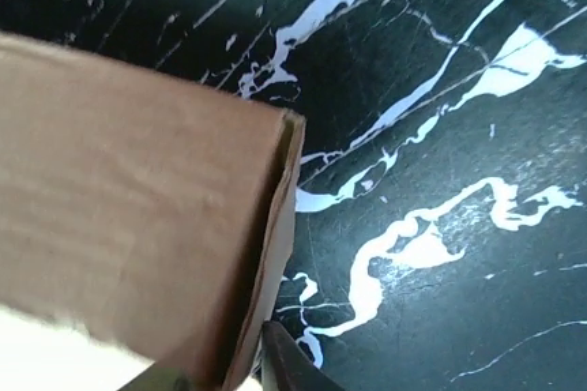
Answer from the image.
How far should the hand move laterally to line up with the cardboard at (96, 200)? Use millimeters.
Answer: About 24 mm to the left, I think.
